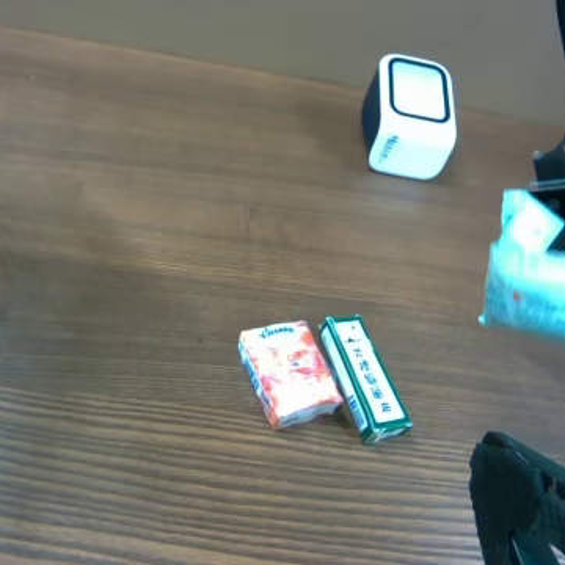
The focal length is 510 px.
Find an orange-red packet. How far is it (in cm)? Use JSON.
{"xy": [280, 352], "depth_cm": 37.0}
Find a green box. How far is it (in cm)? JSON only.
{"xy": [380, 416], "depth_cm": 35.3}
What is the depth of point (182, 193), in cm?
50.1
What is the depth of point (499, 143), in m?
0.668
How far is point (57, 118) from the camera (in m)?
0.543
